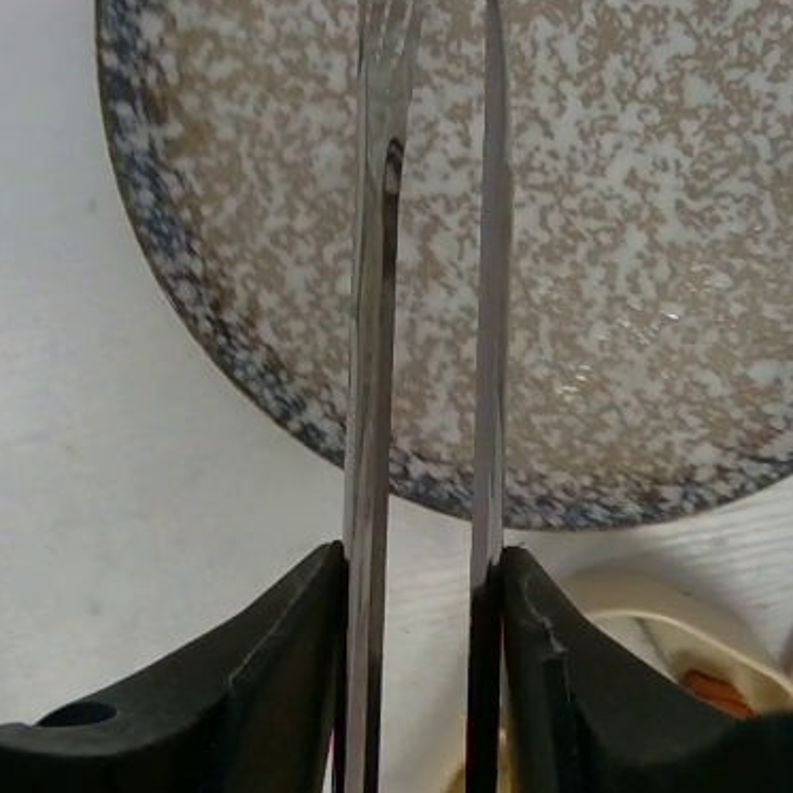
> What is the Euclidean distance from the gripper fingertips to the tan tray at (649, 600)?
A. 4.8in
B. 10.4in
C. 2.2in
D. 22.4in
A
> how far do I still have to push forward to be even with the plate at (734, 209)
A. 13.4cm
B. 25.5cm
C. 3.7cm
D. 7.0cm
A
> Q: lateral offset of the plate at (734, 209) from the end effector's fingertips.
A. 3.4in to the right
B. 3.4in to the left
A
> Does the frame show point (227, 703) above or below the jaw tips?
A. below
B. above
A
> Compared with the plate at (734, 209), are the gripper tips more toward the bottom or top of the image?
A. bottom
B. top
A
